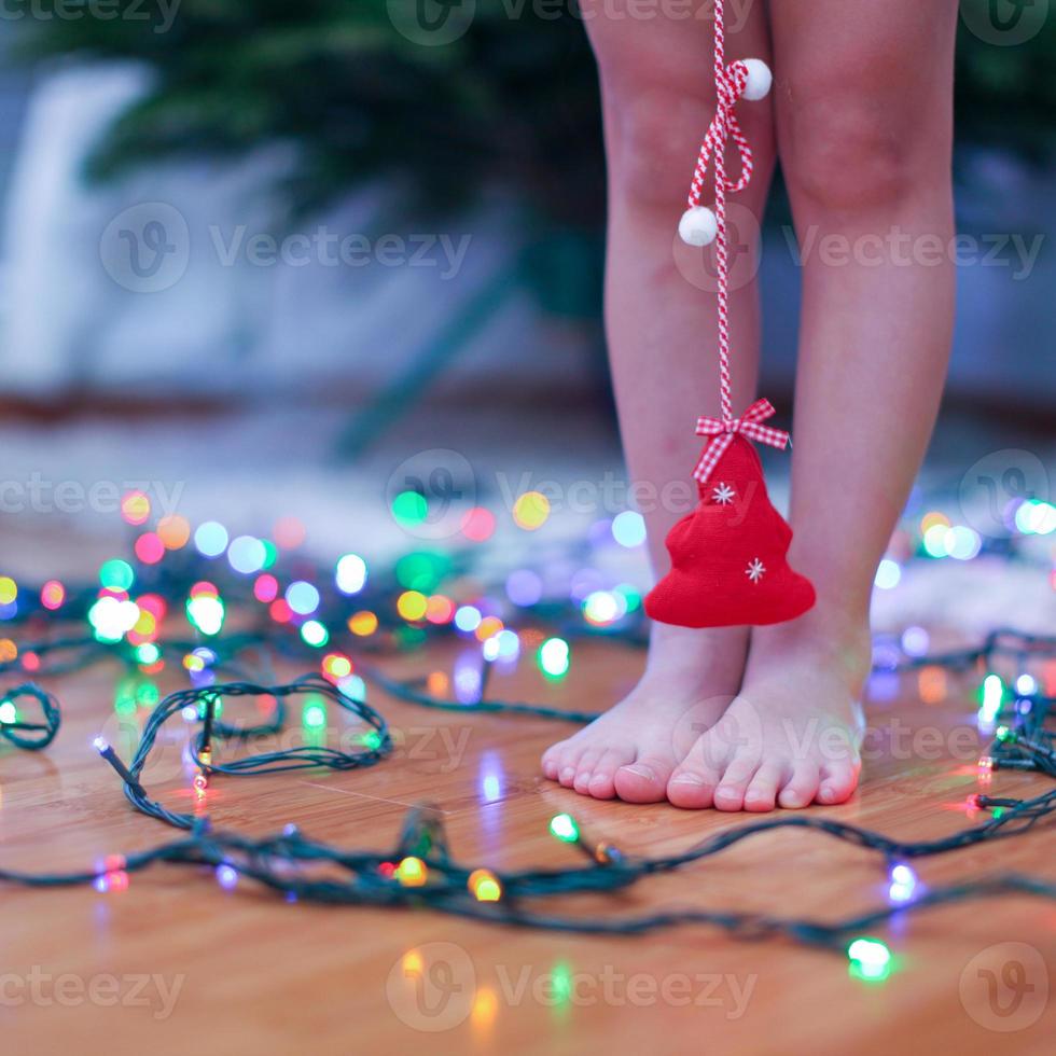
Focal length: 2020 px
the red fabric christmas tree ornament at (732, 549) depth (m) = 0.958
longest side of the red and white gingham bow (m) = 0.048
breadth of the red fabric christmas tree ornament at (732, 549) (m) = 0.071
